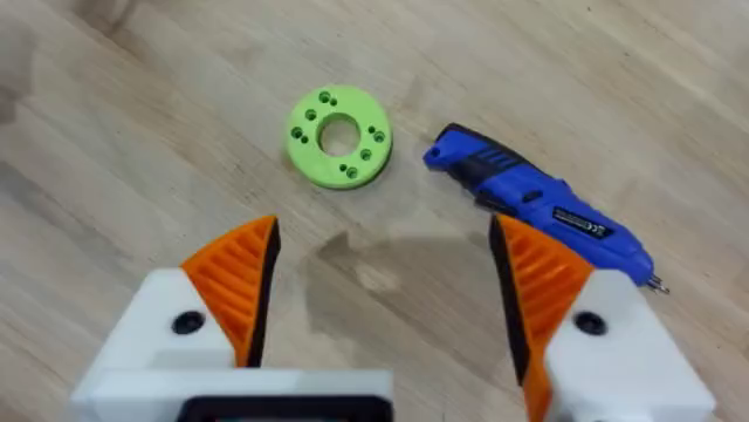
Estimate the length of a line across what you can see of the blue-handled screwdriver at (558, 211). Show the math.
Actual size ≈ 19.4 cm
Edge pixels: (434, 145), (652, 261)
Apparent size = √((652 - 434)² + (261 - 145)²) = 247 px
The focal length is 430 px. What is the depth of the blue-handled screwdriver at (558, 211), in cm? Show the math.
Distance from the camera = focal length × actual size / apparent size = 430 × 19.4 / 247 = 33.8 cm
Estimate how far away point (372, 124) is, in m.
0.362
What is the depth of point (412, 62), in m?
0.389
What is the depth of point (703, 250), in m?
0.379
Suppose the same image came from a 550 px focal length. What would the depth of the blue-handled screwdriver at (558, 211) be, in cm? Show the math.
Distance from the camera = focal length × actual size / apparent size = 550 × 19.4 / 247 = 43.2 cm
